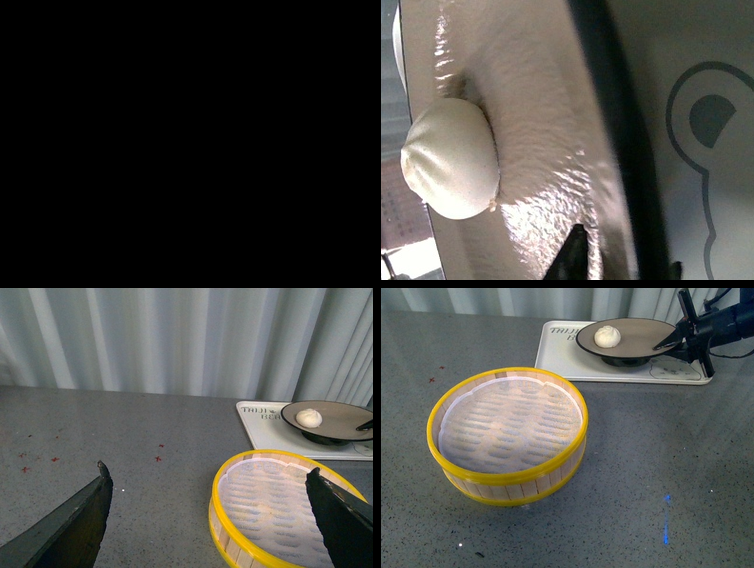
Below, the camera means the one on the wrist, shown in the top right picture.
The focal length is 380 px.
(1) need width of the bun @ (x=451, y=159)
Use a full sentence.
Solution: The real-world width of the bun @ (x=451, y=159) is close to 3.9 centimetres.
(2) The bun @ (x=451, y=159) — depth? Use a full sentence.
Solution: From where the picture was taken, the bun @ (x=451, y=159) is about 15.1 centimetres away.
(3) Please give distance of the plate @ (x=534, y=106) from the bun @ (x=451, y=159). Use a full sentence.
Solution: The actual distance between the plate @ (x=534, y=106) and the bun @ (x=451, y=159) is close to 4.6 centimetres.
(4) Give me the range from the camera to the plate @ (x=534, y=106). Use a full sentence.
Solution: The range from the camera to the plate @ (x=534, y=106) is 12.7 centimetres.
